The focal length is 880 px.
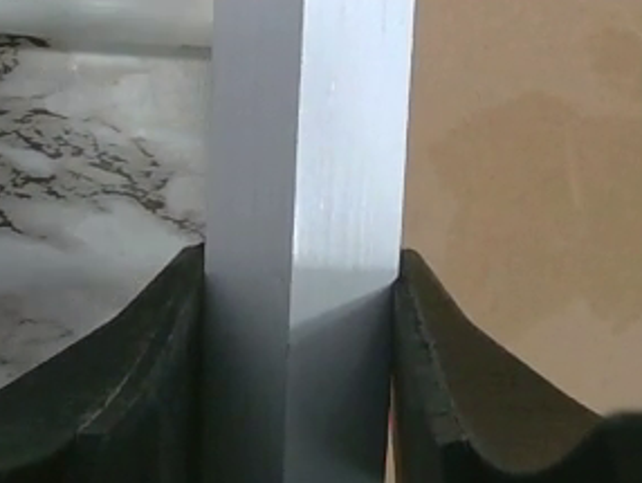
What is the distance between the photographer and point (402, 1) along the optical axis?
117 millimetres

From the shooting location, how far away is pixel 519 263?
0.213m

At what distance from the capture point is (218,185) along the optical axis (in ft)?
0.399

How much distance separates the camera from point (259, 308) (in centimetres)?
11.8

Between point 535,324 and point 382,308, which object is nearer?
point 382,308

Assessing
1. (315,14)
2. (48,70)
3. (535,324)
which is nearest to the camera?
(315,14)

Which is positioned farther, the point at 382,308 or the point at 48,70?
the point at 48,70

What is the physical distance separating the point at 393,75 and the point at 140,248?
7.3 centimetres

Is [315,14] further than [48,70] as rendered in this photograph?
No

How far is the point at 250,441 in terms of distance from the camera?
0.122 meters

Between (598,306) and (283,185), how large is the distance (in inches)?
5.83

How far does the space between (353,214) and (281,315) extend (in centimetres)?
1.6

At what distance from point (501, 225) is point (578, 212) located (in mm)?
29

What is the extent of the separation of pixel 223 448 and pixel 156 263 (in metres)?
0.056

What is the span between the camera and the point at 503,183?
0.205m

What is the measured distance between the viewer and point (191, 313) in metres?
0.115

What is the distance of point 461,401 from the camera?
0.084 meters

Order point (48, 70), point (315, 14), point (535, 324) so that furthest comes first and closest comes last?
point (535, 324)
point (48, 70)
point (315, 14)

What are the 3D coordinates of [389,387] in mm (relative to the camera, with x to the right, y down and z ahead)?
(7, 14, 89)

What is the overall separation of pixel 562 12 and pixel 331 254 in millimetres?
121

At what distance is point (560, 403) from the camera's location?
0.277 ft

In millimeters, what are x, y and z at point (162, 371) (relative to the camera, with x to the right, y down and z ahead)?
(-17, 14, 95)

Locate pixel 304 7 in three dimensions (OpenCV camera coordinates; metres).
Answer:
(-0.002, -0.029, 0.108)
